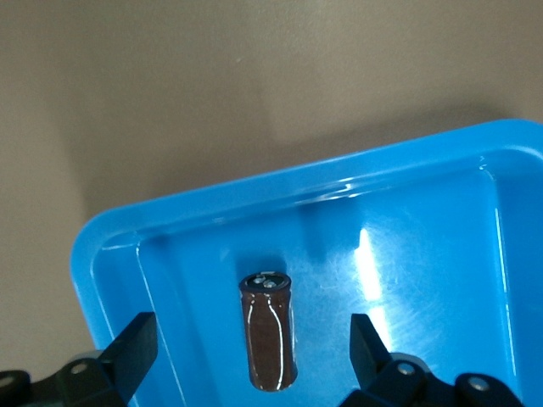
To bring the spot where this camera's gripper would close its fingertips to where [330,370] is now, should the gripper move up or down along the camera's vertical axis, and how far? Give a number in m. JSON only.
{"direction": "down", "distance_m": 0.044}

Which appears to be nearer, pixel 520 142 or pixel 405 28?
pixel 520 142

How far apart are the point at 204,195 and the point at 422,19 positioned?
5.76 inches

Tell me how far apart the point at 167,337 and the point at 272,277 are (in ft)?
0.276

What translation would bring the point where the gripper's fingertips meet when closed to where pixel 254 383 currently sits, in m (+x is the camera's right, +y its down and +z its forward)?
(-0.001, 0.040, 0.024)

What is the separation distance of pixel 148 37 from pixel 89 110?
0.054 metres

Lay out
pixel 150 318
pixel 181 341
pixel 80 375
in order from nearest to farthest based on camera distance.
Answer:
pixel 80 375
pixel 150 318
pixel 181 341

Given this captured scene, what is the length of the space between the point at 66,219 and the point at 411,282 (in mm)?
216

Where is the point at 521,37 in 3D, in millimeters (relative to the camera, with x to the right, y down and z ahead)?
(129, -89, 171)

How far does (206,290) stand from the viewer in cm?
20.6

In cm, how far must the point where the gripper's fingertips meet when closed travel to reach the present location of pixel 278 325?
2.0

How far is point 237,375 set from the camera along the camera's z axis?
0.711 feet

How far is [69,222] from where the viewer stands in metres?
0.205

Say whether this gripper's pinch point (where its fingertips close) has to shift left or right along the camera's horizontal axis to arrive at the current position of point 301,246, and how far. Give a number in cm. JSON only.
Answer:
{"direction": "right", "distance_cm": 2.7}

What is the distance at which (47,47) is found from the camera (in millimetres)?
186

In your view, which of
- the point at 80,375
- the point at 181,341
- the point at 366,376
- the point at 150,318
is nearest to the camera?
the point at 80,375

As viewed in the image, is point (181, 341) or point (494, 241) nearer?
point (494, 241)

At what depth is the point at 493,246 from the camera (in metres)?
0.190

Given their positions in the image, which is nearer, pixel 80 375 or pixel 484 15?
pixel 80 375

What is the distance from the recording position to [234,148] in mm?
190

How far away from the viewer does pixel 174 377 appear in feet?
0.712

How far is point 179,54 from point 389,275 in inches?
6.94

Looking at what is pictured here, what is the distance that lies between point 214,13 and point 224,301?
16.7cm

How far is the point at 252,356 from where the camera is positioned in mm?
185

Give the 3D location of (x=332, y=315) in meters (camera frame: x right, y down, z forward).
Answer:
(0.036, 0.067, 0.204)

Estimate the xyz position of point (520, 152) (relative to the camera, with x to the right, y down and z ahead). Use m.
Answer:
(0.115, -0.026, 0.152)

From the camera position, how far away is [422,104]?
0.180 metres
